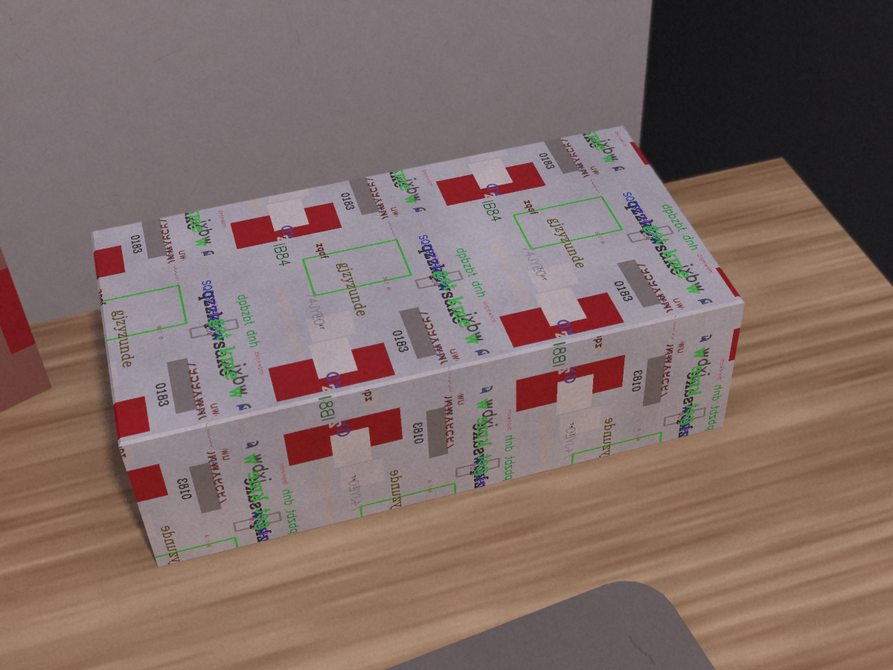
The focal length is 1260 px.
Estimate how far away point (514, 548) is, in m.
0.376
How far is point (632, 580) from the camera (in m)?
0.367
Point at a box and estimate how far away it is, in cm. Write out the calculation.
Position in the image: (406, 339)
Edges: (113, 402), (711, 254)
Size in pixels = sqrt((711 - 113)^2 + (402 - 254)^2) = 616 px
Real size ≈ 18.2 cm
Distance = focal length * real size / size in pixels = 1260 * 18.2 / 616 = 37.2 cm
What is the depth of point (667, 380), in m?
0.383
